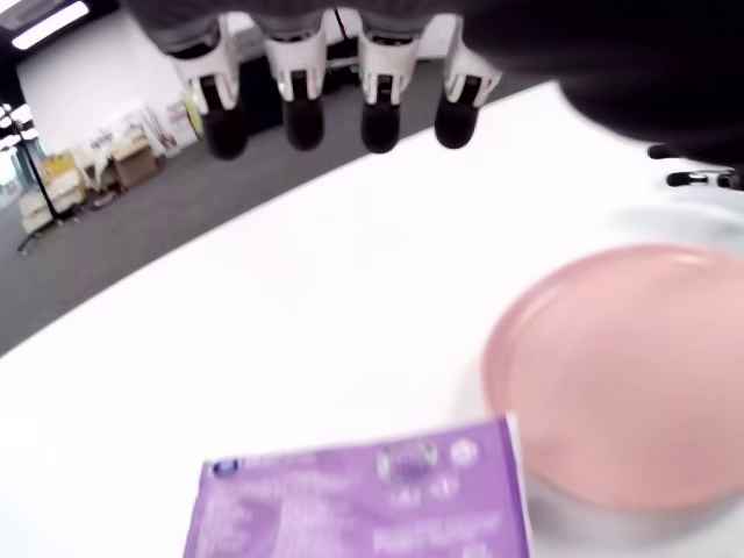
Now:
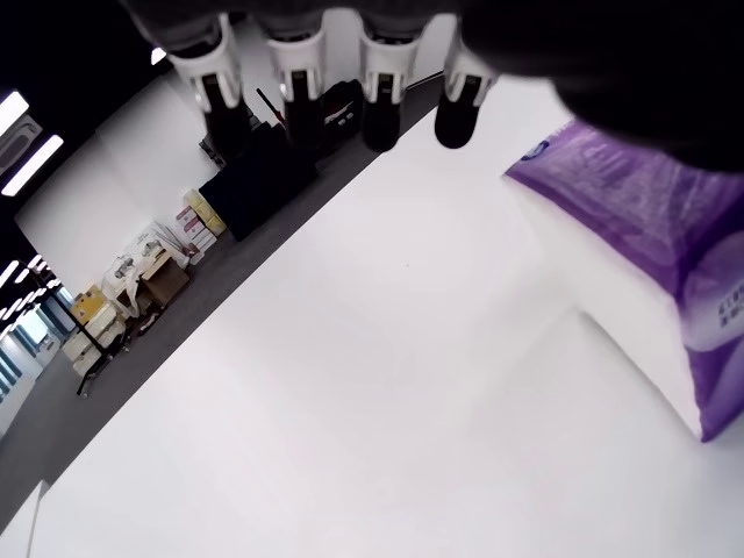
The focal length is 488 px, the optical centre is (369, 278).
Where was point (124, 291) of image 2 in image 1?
[94, 164]
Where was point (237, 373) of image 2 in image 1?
[91, 389]
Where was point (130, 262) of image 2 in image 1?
[109, 136]
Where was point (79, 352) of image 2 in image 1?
[33, 210]
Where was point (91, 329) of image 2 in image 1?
[50, 191]
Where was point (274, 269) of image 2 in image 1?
[164, 279]
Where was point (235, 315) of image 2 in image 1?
[118, 313]
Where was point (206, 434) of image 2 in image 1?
[55, 434]
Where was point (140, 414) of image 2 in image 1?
[26, 370]
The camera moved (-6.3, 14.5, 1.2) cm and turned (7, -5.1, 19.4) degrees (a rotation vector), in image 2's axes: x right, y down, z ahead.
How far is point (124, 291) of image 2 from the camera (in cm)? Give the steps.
In image 1: (94, 164)
Lens distortion: too large to triangulate
Depth by eye ~ 430.7 cm
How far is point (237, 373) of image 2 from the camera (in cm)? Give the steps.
In image 1: (91, 389)
Lens distortion: too large to triangulate
Depth by eye ~ 36.0 cm
